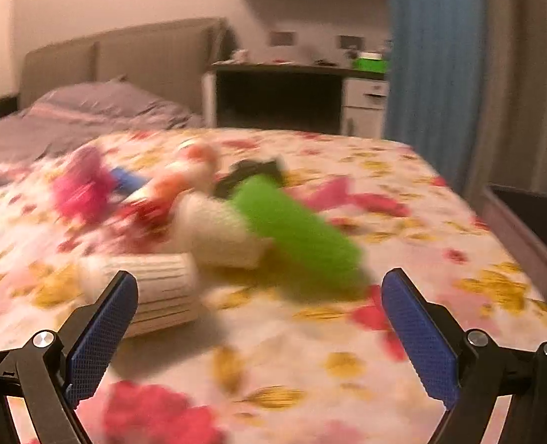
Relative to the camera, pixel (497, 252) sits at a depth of 30.5 centimetres.
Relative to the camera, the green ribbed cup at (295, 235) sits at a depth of 23.6 centimetres.
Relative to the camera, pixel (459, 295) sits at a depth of 24.8 centimetres.
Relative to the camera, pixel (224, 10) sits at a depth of 168.1 centimetres.
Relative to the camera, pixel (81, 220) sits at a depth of 33.5 centimetres.
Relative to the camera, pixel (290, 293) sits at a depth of 25.7 centimetres.
